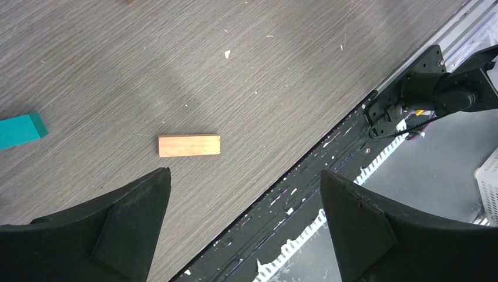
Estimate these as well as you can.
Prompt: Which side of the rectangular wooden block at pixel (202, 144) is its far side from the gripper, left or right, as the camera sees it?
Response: Left

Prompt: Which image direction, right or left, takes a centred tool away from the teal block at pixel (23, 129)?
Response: Right

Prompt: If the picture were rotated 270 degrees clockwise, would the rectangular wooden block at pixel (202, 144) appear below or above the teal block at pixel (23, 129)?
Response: Above

